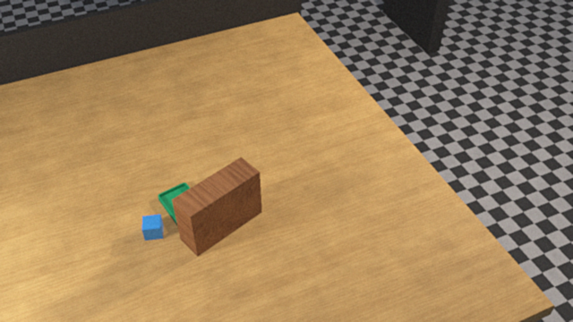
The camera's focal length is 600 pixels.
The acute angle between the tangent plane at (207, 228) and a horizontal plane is 90 degrees.
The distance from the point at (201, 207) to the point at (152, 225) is 0.130 m.
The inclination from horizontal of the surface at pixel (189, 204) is 0 degrees.
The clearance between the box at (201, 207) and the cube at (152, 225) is 0.032 m.
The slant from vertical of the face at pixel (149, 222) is 90 degrees.
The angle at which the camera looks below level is 45 degrees.
